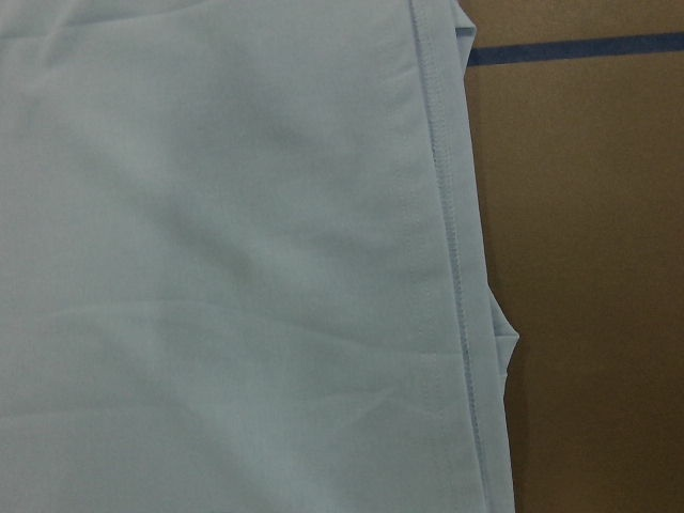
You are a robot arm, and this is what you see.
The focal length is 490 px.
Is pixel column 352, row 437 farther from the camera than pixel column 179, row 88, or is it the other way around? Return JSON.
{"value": "pixel column 179, row 88"}
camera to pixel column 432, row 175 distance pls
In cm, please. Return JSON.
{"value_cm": 25.4}
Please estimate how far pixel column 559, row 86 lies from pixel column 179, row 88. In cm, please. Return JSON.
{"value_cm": 20.9}
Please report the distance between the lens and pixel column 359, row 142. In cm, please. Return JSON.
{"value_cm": 26.4}
